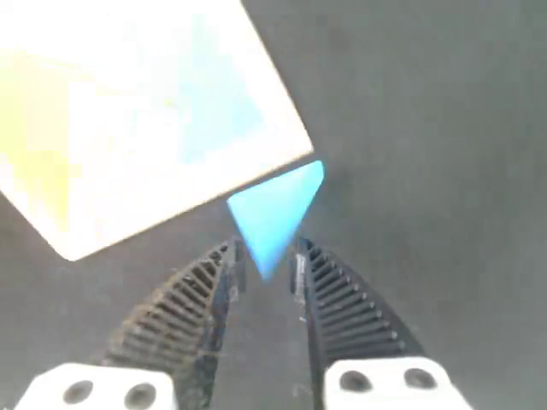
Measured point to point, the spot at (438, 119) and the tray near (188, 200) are 110 mm apart.
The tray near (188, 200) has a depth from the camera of 170 mm.
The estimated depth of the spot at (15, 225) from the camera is 176 mm.
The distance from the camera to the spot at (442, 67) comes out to 151 mm.
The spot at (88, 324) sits 202 mm from the camera.
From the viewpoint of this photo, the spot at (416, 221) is 179 mm away.
